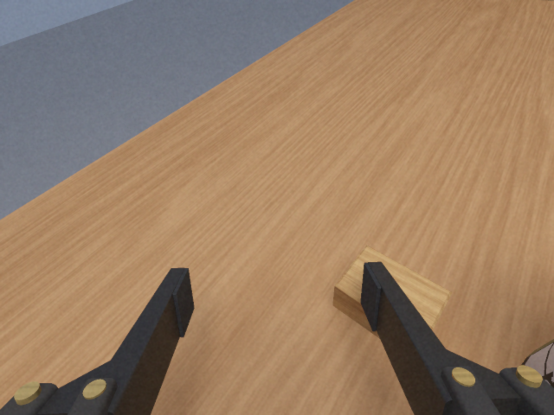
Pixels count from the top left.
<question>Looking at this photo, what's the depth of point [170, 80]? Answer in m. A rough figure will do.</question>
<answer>2.20 m, roughly.</answer>
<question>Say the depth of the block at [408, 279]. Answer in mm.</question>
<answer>About 139 mm from the camera.</answer>
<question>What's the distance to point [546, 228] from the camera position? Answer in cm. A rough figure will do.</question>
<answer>It's 18 cm away.</answer>
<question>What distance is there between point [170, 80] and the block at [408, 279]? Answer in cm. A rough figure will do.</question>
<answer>They're about 243 cm apart.</answer>
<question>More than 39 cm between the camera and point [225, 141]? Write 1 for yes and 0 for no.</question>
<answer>0</answer>
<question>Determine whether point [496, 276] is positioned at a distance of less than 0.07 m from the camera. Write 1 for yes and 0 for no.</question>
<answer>0</answer>
